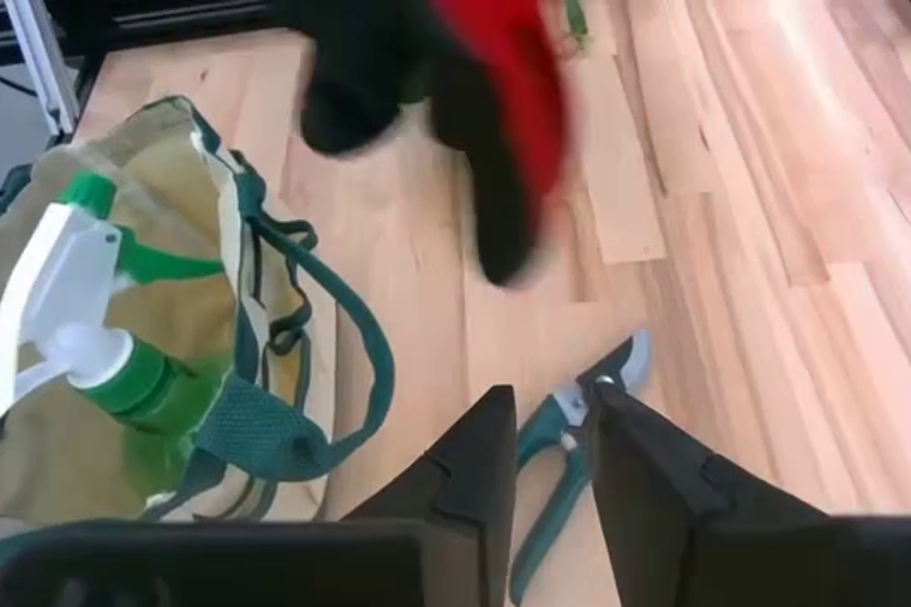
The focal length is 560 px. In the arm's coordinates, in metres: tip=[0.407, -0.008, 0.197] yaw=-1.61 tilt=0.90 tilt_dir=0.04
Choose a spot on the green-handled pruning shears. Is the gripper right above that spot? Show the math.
Green-handled pruning shears: pixel (549, 520)
Where the gripper would land: (563, 553)
Gap right in the image ≈ -0.007 m
Gap up in the image ≈ 0.014 m
Image right, in the arm's axes = (cos(yaw), sin(yaw)) = (cos(-1.61), sin(-1.61)) = (-0.039, -0.999)
Image up, in the arm's axes = (-sin(yaw), cos(yaw)) = (0.999, -0.039)
Move = gap right × image right + gap up × image up = -0.007 × (-0.039, -0.999) + 0.014 × (0.999, -0.039) = (0.014, 0.006) m
Goal = tip + move = (0.407, -0.008) + (0.014, 0.006) = (0.421, -0.002) m
Length of the move = √(0.014² + 0.006²) = 0.015 m
Lined up (within 0.02 m)? 0.015 < 0.02, so yes
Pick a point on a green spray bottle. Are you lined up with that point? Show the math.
Green spray bottle: pixel (84, 343)
Where the gripper would land: (563, 553)
Gap right in the image ≈ -0.171 m
Gap up in the image ≈ 0.053 m
Image right, in the arm's axes = (cos(yaw), sin(yaw)) = (cos(-1.61), sin(-1.61)) = (-0.039, -0.999)
Image up, in the arm's axes = (-sin(yaw), cos(yaw)) = (0.999, -0.039)
Move = gap right × image right + gap up × image up = -0.171 × (-0.039, -0.999) + 0.053 × (0.999, -0.039) = (0.060, 0.169) m
Goal = tip + move = (0.407, -0.008) + (0.060, 0.169) = (0.467, 0.161) m
Length of the move = √(0.060² + 0.169²) = 0.179 m
Lined up (within 0.02 m)? 0.179 ≥ 0.02, so no
